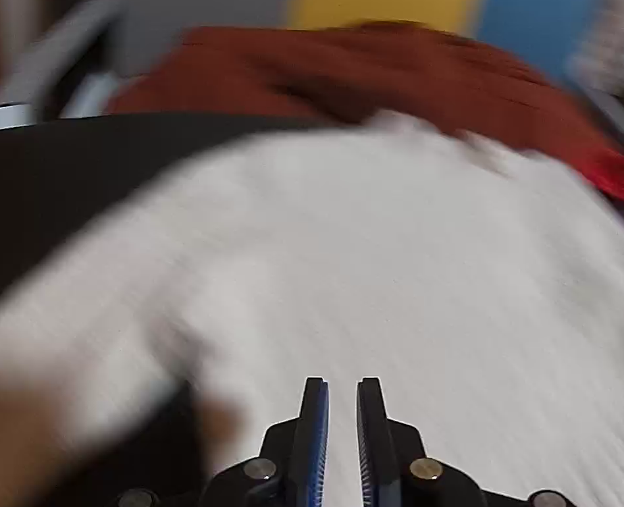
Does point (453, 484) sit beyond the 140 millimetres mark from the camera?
No.
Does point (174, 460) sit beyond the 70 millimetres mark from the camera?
Yes.
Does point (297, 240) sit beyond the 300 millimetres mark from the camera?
No.
